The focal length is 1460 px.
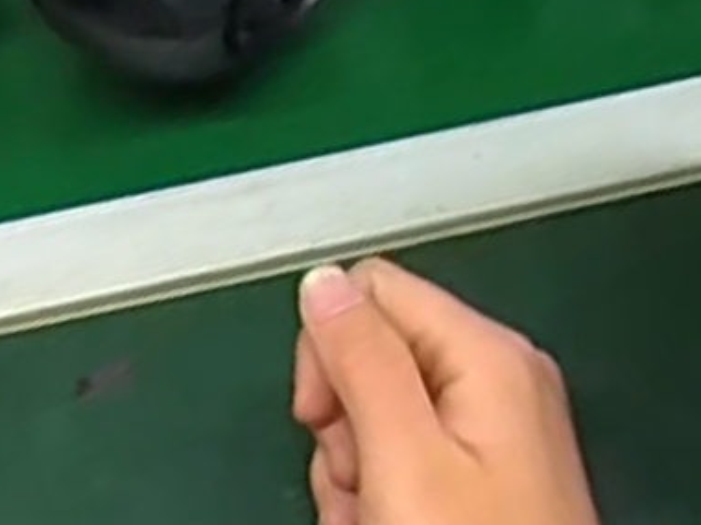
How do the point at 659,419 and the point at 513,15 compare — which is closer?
the point at 659,419

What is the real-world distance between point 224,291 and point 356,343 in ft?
0.364

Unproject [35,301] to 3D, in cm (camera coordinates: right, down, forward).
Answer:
(-10.3, 1.3, 47.6)

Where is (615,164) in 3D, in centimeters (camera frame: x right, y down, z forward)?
(9.4, -3.5, 52.5)

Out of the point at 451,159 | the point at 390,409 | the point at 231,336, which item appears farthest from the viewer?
the point at 451,159

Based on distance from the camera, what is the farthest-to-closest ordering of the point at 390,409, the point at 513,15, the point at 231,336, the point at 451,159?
the point at 513,15 → the point at 451,159 → the point at 231,336 → the point at 390,409

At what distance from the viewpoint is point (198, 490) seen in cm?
44.0

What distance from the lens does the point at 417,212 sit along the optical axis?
51.1cm

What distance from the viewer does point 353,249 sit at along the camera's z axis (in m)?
0.501

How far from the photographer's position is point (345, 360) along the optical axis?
0.374 metres

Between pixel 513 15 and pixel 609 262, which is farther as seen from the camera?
pixel 513 15

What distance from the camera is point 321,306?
0.389 metres

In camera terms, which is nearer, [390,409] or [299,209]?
[390,409]

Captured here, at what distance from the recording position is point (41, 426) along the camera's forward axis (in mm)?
454

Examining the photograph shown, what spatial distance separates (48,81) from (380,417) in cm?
27.4

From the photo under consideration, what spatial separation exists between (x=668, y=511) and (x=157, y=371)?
0.163 metres

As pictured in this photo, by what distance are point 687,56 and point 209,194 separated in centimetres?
25.0

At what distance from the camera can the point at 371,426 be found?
36.8 centimetres

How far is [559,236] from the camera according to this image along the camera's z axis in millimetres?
494

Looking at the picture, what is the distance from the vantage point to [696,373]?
47.1 cm

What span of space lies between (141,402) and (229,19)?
0.439 ft

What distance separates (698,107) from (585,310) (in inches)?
3.56

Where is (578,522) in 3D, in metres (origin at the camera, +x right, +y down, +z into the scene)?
(0.057, 0.065, 0.380)
